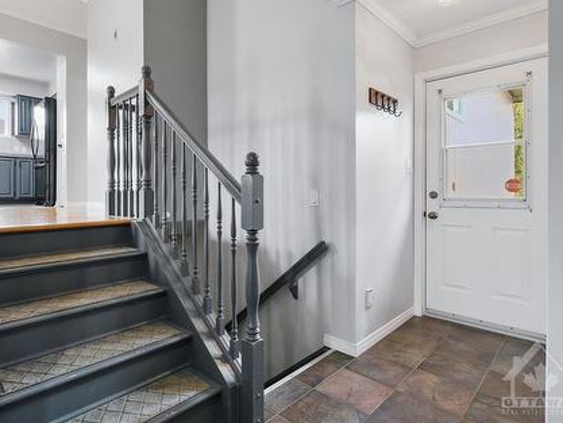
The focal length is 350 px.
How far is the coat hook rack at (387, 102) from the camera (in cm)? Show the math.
Endpoints: (368, 96), (402, 111)
Physical size ≈ 29.0 cm
Size in the image = √((402 - 368)² + (111 - 96)²) = 37 px
Depth = focal length · physical size / size in the image = 350 · 29.0 / 37 = 274.3 cm
